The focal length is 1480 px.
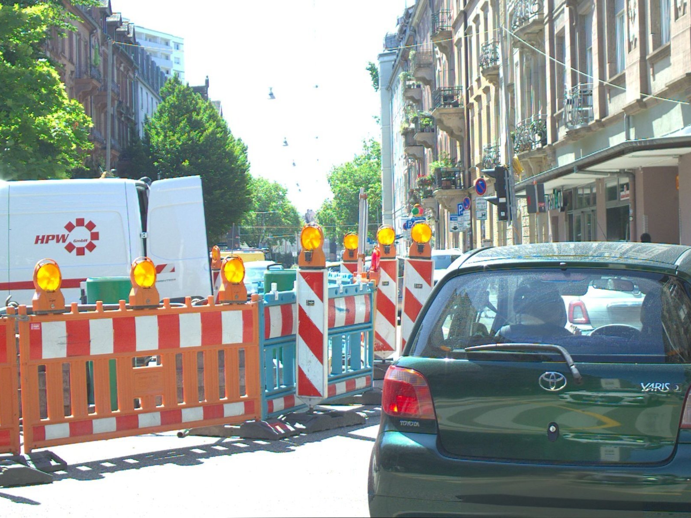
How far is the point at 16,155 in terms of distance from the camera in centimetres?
2972

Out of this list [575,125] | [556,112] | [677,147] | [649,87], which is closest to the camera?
[677,147]

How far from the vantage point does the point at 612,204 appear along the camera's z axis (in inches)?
1304

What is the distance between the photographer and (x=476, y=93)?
211 feet

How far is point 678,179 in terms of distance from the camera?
28586 mm

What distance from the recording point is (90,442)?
36.5 feet

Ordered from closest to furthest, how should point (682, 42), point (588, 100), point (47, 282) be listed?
point (47, 282) → point (682, 42) → point (588, 100)

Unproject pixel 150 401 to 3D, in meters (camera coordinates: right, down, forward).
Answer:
(-1.64, 1.19, 12.49)

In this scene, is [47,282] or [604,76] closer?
[47,282]

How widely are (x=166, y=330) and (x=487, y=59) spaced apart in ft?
164

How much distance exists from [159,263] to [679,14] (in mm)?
12501

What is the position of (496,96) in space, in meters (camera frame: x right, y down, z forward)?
(5.86, -6.24, 57.38)

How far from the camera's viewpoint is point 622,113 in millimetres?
32217

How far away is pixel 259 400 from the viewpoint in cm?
1152

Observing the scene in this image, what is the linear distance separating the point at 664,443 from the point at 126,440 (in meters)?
6.45

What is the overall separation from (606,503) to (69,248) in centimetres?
1594

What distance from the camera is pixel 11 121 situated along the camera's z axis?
31.1m

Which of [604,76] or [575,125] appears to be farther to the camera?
[575,125]

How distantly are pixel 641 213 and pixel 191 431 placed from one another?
19.0 meters

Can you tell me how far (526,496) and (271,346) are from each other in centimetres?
632

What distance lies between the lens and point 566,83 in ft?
131

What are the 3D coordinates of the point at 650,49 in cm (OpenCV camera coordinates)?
(598, -407, 2899)
